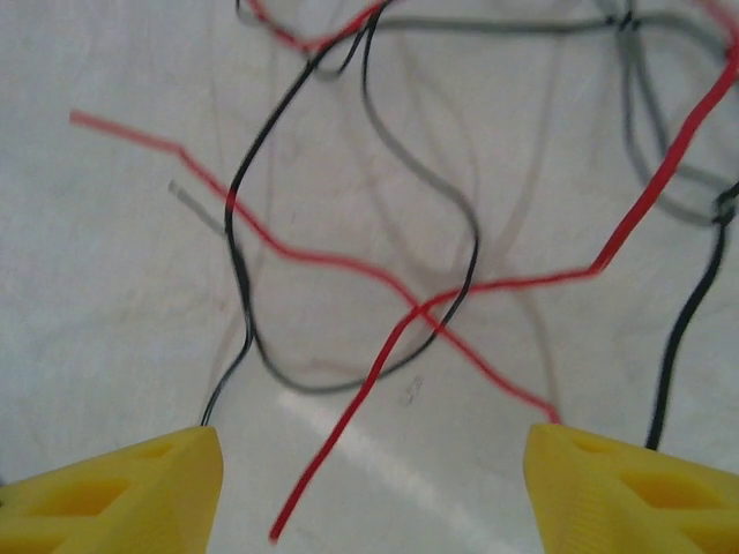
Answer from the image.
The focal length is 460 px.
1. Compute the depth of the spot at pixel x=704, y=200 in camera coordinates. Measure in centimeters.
13.6 cm
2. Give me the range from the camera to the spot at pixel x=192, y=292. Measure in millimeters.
203 mm
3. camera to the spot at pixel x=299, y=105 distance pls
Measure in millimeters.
188 mm
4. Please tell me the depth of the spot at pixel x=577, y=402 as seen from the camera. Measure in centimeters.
14.5 cm
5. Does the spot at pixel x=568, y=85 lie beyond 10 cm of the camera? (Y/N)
Y
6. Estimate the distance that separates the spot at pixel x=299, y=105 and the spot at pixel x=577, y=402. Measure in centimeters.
15.3 cm
